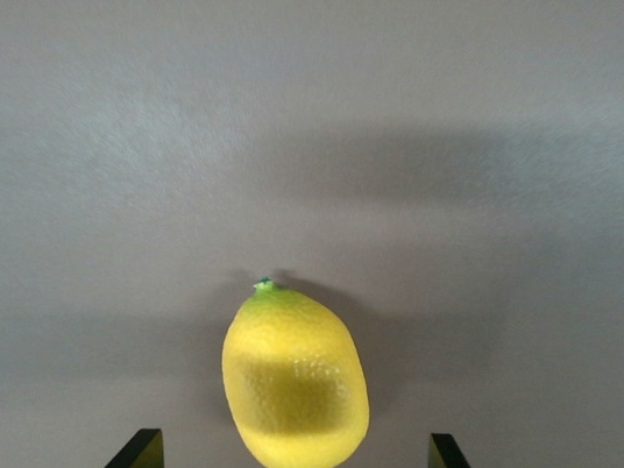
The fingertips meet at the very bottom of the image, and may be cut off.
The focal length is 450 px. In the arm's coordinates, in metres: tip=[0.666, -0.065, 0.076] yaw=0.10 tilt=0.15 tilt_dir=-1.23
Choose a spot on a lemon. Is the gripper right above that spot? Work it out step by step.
Lemon: at (295, 382)
Where the gripper would land: (297, 424)
Offset right in the picture: about 0.000 m
Offset up in the picture: about 0.016 m
Picture right, in the arm's axes = (cos(yaw), sin(yaw)) = (cos(0.10), sin(0.10)) = (0.995, 0.100)
Picture up, in the arm's axes = (-sin(yaw), cos(yaw)) = (-0.100, 0.995)
Move = offset right * picture right + offset up * picture up = 0.000 * (0.995, 0.100) + 0.016 * (-0.100, 0.995) = (-0.002, 0.016) m
Target = tip + move = (0.666, -0.065) + (-0.002, 0.016) = (0.664, -0.049) m
Length of the move = sqrt((-0.002)^2 + 0.016^2) = 0.016 m
Lined up (within 0.02 m)? 0.016 < 0.02, so yes
